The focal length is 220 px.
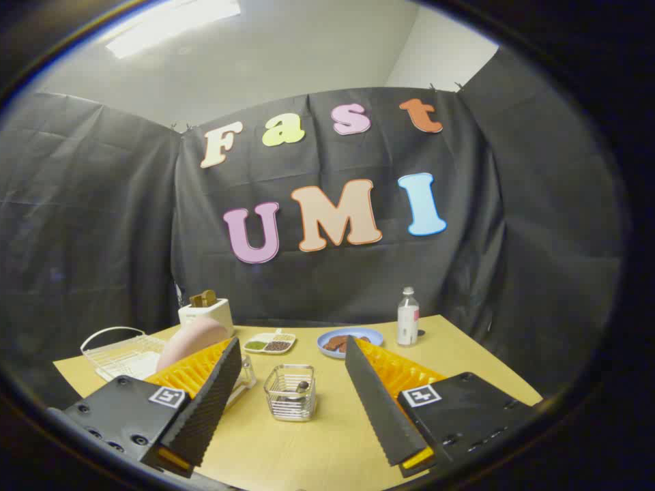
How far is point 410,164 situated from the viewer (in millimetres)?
915

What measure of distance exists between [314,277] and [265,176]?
60.9cm

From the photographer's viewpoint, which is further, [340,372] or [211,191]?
[211,191]

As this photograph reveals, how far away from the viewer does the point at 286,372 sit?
444 millimetres

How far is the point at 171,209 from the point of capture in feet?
3.358

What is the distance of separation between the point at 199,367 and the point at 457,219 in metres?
0.987

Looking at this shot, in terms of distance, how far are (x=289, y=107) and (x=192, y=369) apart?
4.479 ft

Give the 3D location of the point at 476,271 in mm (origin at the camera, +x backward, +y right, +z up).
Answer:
(-787, 637, -116)

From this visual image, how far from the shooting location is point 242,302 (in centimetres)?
103.0

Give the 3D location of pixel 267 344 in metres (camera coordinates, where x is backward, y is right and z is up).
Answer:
(-0.621, -0.181, -0.356)

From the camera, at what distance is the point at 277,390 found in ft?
1.056

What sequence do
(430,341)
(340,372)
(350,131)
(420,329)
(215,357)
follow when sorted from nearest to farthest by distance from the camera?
(215,357), (340,372), (430,341), (420,329), (350,131)

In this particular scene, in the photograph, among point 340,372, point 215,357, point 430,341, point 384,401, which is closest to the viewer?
point 384,401

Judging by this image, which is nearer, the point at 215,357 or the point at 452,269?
the point at 215,357

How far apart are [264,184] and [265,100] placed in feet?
2.238

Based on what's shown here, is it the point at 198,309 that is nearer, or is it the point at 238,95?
the point at 198,309

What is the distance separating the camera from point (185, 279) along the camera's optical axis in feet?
3.354

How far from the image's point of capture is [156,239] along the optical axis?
91.3cm

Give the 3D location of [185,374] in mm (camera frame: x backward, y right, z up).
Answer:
(-74, -67, -72)

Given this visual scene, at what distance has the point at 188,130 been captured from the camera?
1073 millimetres

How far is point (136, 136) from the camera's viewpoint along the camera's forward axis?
2.422ft

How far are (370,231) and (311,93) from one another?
993 millimetres

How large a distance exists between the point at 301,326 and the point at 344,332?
1.199 ft
